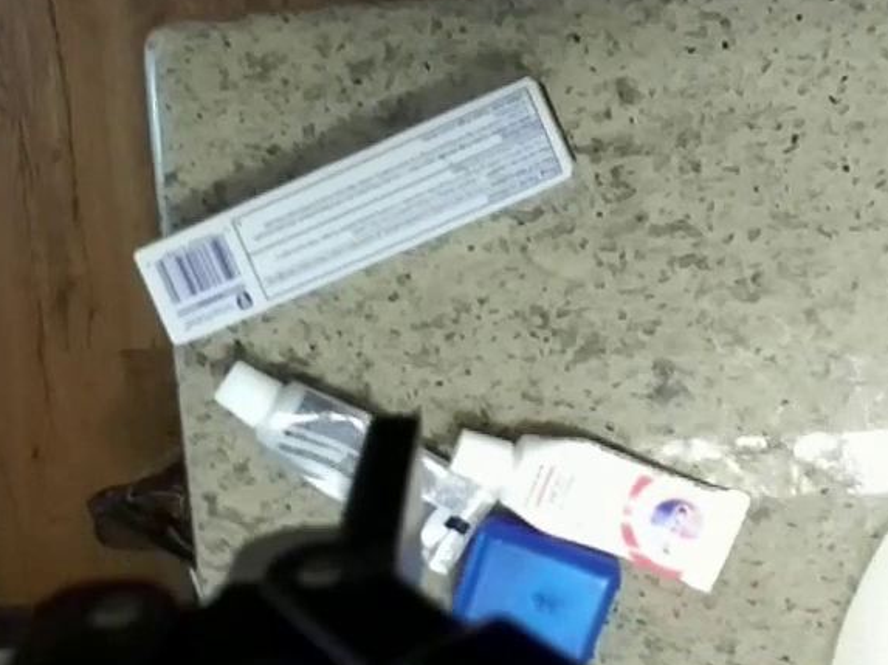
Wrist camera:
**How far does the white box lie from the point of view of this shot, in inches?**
~14in.

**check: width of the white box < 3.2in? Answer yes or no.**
Yes.

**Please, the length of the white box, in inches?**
~6in.

